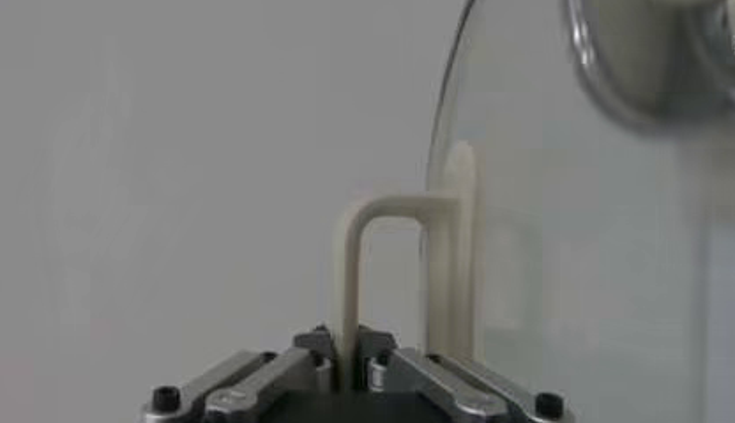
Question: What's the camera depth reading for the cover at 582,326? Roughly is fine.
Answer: 547 millimeters

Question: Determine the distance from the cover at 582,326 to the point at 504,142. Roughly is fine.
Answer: 181 millimeters

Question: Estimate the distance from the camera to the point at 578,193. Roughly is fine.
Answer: 543 millimeters

